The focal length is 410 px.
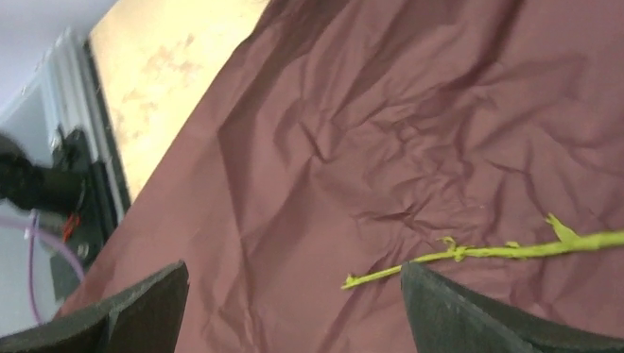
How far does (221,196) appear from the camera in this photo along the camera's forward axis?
42.6 centimetres

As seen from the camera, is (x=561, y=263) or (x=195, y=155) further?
(x=195, y=155)

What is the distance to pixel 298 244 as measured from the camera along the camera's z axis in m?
0.373

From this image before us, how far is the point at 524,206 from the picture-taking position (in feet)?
0.957

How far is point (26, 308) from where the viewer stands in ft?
1.820

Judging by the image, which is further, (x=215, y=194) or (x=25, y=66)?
(x=25, y=66)

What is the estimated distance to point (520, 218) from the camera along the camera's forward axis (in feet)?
0.956

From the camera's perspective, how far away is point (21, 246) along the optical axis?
0.594 metres

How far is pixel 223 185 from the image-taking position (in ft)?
1.403

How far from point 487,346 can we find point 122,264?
42.2 cm

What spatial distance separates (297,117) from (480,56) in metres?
0.168

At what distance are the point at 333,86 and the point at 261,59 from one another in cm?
9.9

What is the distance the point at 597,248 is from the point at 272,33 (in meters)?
0.342

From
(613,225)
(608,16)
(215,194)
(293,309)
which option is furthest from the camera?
(215,194)

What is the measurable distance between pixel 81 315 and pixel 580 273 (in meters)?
0.289

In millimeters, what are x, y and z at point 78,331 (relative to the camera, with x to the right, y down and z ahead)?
(-45, 30, 77)

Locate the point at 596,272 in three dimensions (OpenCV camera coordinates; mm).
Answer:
(181, 61, 265)

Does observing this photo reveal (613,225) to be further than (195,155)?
No

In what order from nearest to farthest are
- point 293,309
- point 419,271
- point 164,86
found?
point 419,271
point 293,309
point 164,86

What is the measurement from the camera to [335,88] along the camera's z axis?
14.89 inches

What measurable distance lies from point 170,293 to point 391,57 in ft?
0.956

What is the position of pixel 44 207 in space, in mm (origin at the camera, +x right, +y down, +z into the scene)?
(-329, 38, 492)

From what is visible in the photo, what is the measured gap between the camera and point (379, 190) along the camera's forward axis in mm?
344
